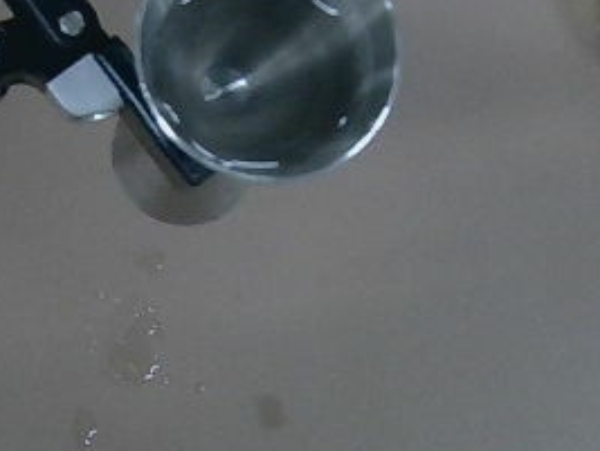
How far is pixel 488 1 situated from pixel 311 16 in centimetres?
33.2

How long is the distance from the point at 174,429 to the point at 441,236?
14.7 centimetres

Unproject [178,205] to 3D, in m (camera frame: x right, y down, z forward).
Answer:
(-0.031, -0.005, 0.262)

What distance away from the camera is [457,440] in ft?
1.45

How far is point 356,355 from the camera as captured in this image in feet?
1.45

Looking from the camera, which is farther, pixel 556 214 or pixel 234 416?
pixel 556 214

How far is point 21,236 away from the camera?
0.42 m

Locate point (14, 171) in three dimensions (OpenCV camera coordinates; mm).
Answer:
(-119, -23, 427)

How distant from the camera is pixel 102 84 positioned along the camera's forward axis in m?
0.22

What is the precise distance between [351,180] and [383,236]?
2.8 cm

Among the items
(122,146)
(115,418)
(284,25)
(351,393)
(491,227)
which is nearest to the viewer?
(284,25)

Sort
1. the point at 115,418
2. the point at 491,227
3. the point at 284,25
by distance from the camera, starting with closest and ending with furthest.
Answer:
the point at 284,25 → the point at 115,418 → the point at 491,227

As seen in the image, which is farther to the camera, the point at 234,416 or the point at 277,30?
the point at 234,416

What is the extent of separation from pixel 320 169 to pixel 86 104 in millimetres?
64

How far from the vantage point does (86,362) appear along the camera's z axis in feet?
1.35

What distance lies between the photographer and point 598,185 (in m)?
0.49

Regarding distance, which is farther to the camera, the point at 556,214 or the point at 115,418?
the point at 556,214

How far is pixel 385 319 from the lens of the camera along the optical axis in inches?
17.66

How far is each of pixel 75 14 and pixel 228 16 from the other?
1.41 inches

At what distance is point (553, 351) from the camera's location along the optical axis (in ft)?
1.52

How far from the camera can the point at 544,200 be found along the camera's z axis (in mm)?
484

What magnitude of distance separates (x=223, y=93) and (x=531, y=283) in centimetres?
29.3

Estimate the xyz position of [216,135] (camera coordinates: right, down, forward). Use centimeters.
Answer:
(-1.6, -1.7, 19.7)
